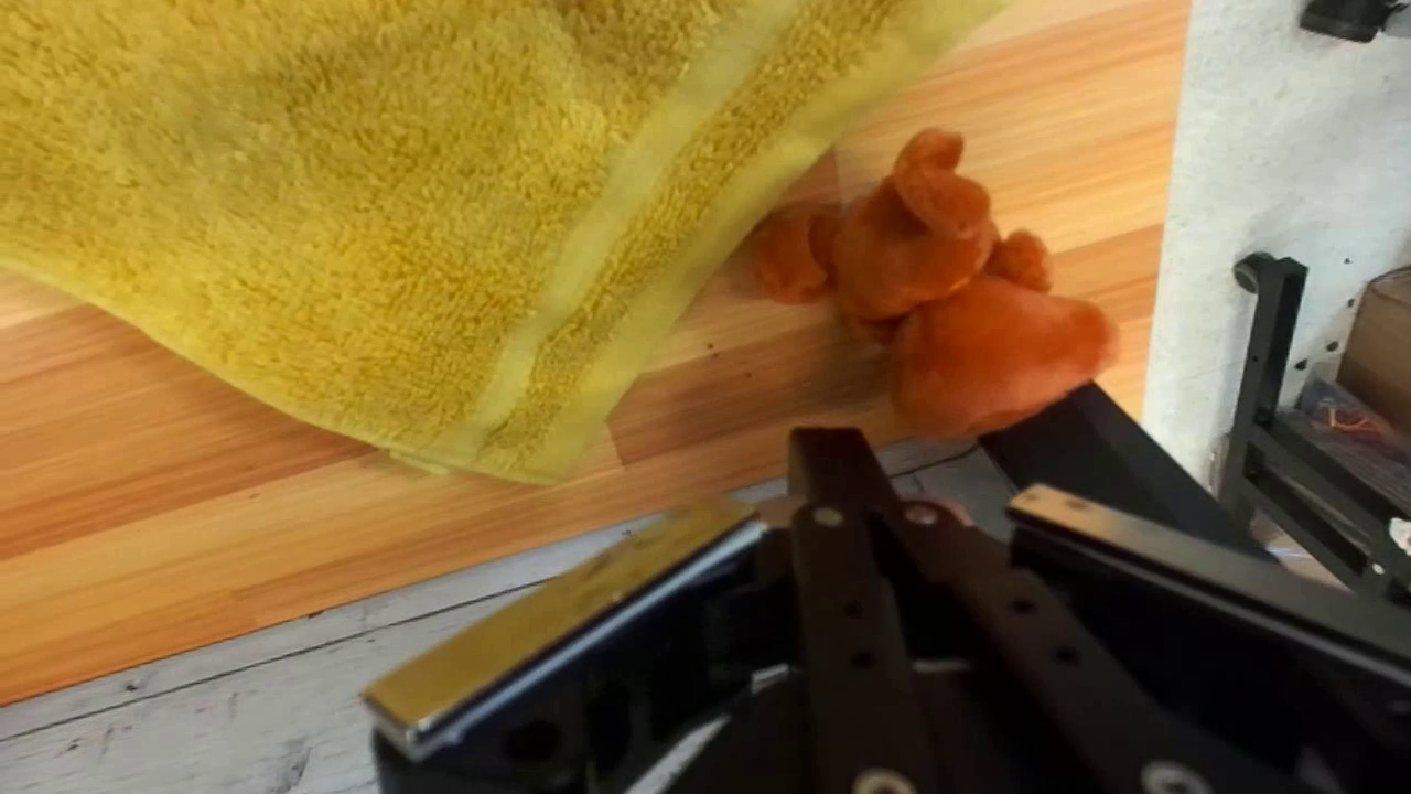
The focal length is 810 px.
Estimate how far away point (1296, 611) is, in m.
0.097
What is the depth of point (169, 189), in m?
0.160
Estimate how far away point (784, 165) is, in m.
0.177
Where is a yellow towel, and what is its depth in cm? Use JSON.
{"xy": [404, 200], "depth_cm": 16.5}
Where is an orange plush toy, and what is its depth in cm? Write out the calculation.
Pixel: (938, 285)
Opposite edges: (854, 204), (1028, 416)
Span in pixels = √((1028 − 854)² + (416 − 204)²) = 274 px
True span ≈ 6.0 cm
Depth = focal length × true span ÷ span in pixels = 810 × 6.0 ÷ 274 = 17.7 cm
